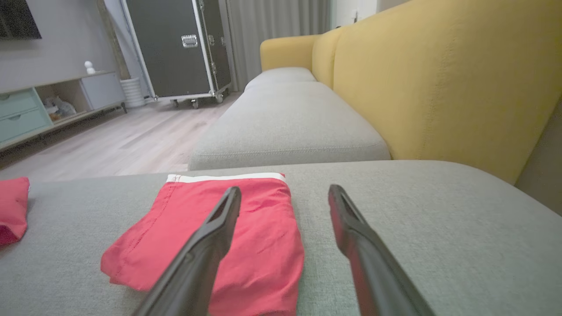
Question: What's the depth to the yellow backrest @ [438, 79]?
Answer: 43.8 cm

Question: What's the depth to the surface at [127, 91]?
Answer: 269.8 cm

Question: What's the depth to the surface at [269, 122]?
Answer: 65.7 cm

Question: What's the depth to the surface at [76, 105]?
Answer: 211.5 cm

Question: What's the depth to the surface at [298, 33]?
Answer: 301.8 cm

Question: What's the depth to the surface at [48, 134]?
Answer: 209.4 cm

